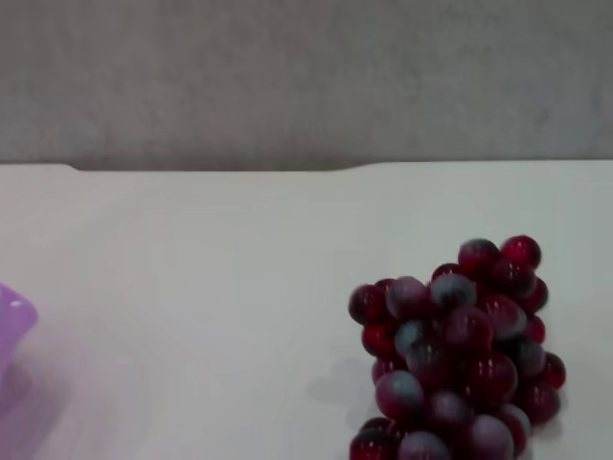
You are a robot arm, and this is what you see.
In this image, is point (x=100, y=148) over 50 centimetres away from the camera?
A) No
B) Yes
B)
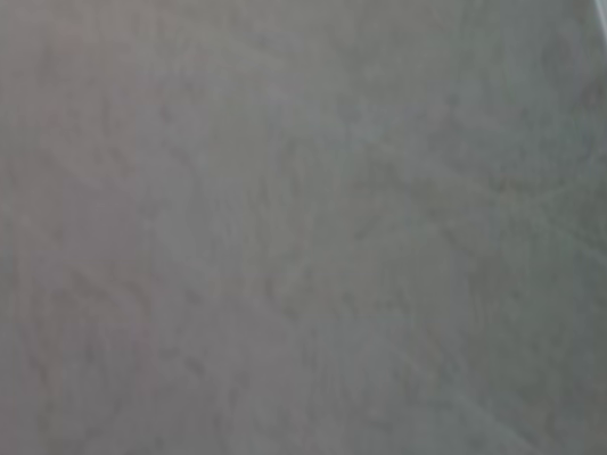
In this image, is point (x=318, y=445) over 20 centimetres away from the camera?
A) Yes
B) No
A)
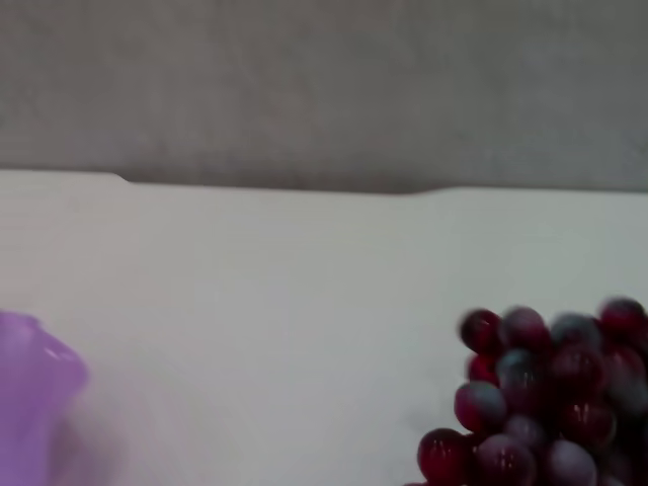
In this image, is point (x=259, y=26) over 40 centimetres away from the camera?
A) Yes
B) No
A)
